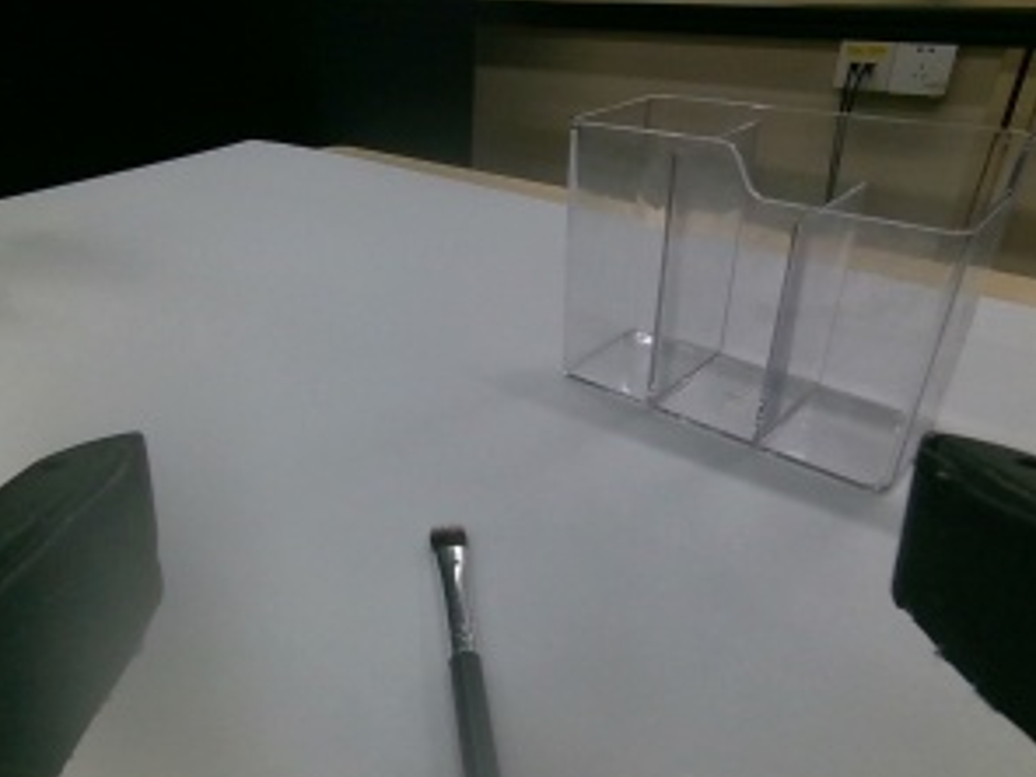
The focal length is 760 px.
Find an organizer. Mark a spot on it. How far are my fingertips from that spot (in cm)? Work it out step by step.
Where the fingertips would meet: at (514, 452), depth ≈ 11.2 cm
Organizer: at (785, 229), depth ≈ 22.1 cm
Ahead = object depth − fingertip depth = 22.1 − 11.2 = 10.9 cm
Right of the fingertips ≈ 8.8 cm
Down from the fingertips ≈ -5.9 cm
Total distance = √(ahead² + right² + down²) = √(10.9² + 8.8² + (-5.9)²) = 15.2 cm
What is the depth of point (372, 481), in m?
0.254
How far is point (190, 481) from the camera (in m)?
0.257
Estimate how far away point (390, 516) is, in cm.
23.7
